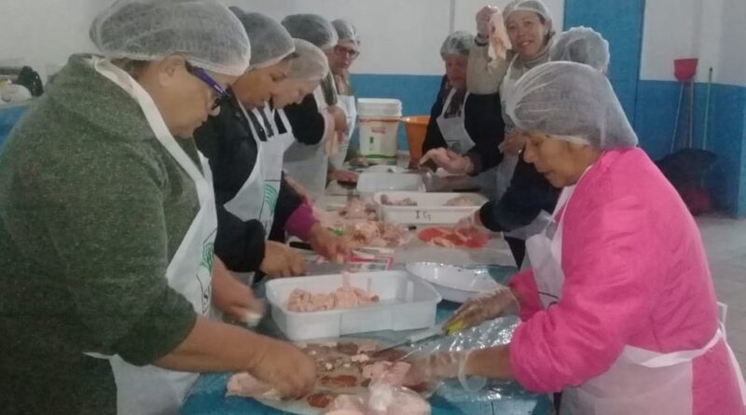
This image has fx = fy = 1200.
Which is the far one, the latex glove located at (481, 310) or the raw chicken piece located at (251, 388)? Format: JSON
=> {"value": "latex glove"}
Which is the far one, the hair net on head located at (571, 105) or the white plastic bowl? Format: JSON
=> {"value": "white plastic bowl"}
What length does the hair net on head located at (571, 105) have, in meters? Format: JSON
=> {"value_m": 0.29}
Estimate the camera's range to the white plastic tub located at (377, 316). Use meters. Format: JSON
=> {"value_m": 2.96}
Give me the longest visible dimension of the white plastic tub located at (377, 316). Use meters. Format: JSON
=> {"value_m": 0.42}
